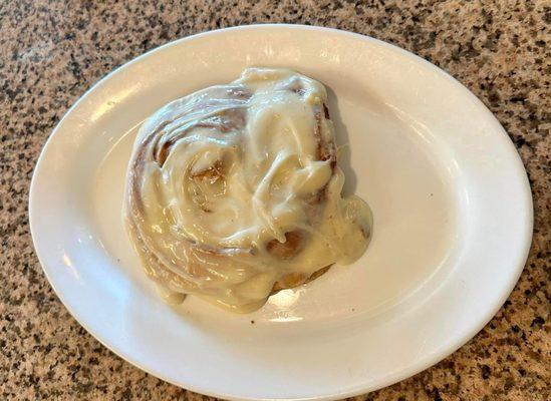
the pastry swirl distance from viewpoint (inches): 16
width across the pastry swirl (inches): 5
